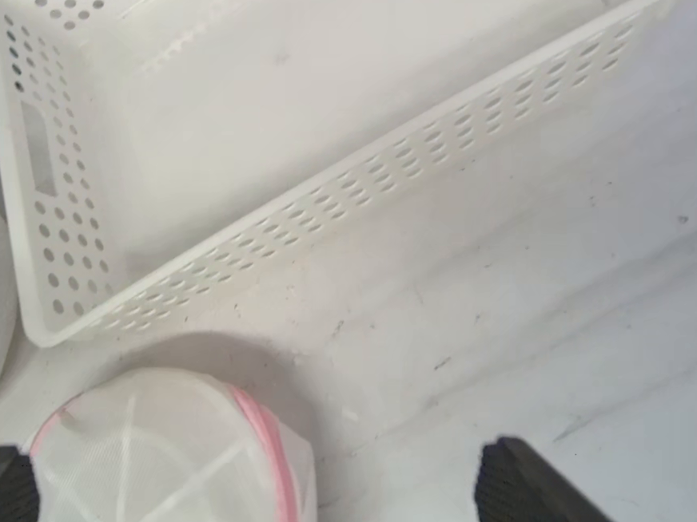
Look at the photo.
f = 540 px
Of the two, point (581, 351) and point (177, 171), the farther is point (177, 171).
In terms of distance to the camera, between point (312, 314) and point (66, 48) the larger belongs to point (66, 48).
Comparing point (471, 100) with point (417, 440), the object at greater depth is point (417, 440).
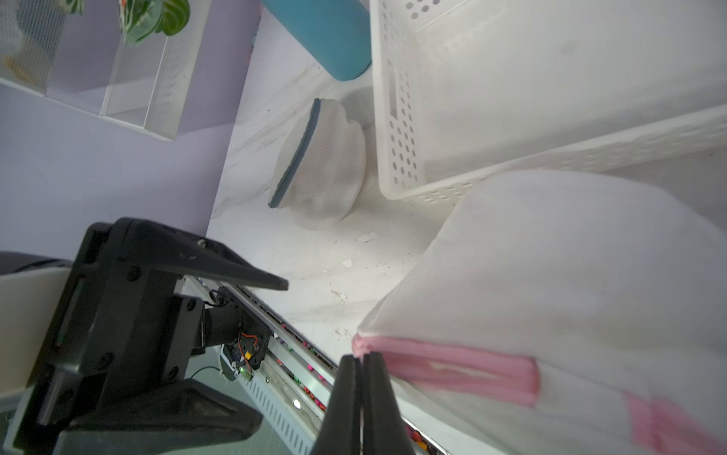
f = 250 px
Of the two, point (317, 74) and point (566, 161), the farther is point (317, 74).
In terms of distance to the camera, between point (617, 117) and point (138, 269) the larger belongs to point (617, 117).
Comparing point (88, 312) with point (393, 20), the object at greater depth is point (393, 20).
